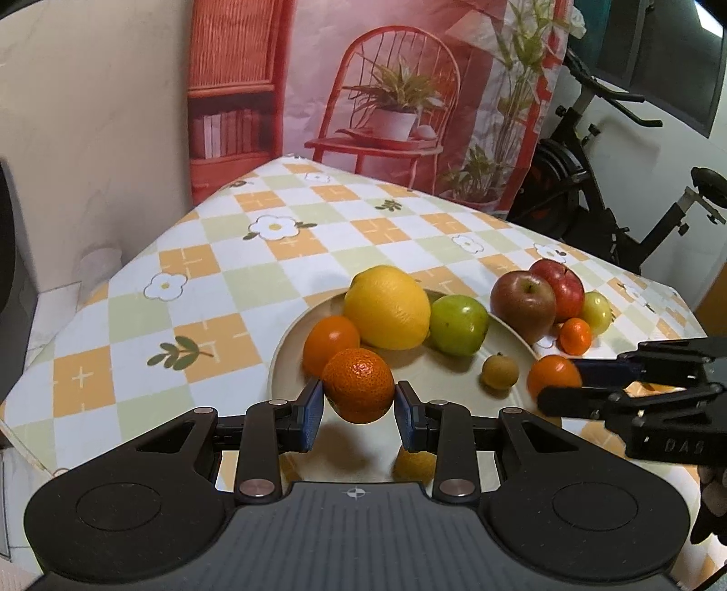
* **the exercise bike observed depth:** 126 cm
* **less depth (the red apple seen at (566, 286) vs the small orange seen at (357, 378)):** the small orange
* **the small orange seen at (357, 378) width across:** 3 cm
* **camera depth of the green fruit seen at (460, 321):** 23 cm
